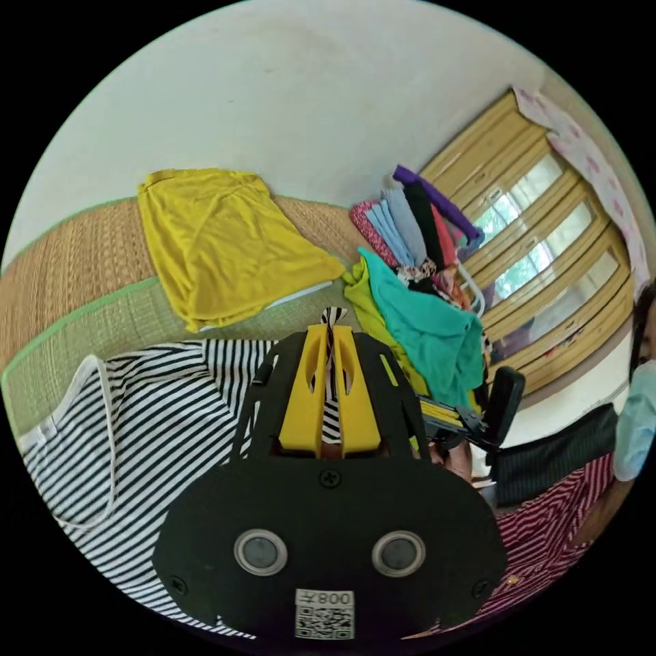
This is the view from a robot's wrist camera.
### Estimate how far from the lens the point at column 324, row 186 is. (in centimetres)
80.7

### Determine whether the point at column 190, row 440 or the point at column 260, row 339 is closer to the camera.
point at column 190, row 440

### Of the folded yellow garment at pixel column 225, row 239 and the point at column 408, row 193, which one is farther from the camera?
point at column 408, row 193

